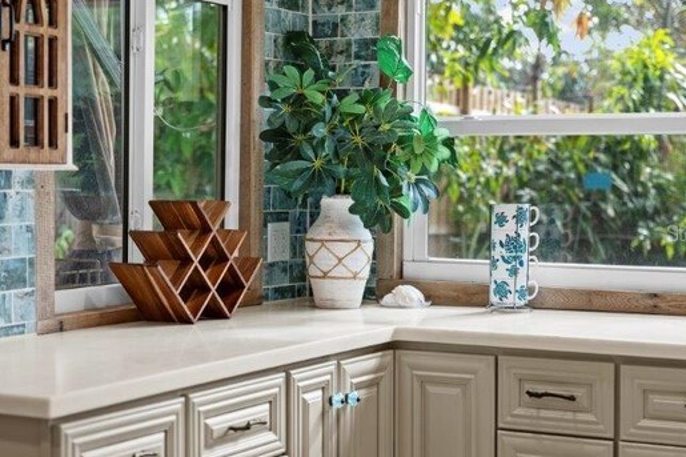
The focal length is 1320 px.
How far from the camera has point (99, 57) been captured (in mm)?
3680

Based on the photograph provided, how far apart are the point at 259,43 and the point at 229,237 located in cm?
77

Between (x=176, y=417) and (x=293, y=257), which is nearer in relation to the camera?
(x=176, y=417)

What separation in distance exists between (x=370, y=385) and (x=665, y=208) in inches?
45.6

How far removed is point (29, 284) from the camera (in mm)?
3350

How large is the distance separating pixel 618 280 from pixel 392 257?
2.46 feet

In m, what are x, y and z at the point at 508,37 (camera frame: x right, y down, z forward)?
(0.54, -0.62, 4.31)

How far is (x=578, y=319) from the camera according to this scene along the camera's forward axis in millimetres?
3834

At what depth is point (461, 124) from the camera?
4349 mm

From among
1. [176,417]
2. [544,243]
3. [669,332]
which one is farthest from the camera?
[544,243]

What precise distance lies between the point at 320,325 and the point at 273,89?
0.86m

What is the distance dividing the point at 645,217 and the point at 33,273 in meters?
1.89

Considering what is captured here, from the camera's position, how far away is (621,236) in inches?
163

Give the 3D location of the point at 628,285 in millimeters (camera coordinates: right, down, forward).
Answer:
(877, 176, 4071)

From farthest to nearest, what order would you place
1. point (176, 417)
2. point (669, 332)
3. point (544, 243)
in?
point (544, 243), point (669, 332), point (176, 417)

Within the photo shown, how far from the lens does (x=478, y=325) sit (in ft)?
12.0

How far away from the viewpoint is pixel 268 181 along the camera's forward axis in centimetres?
430

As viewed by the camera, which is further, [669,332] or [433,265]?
[433,265]

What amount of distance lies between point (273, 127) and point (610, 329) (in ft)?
4.34

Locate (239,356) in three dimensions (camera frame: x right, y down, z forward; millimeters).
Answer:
(-238, 293, 3028)

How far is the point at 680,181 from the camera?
13.3 feet

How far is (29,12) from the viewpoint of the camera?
2997 millimetres
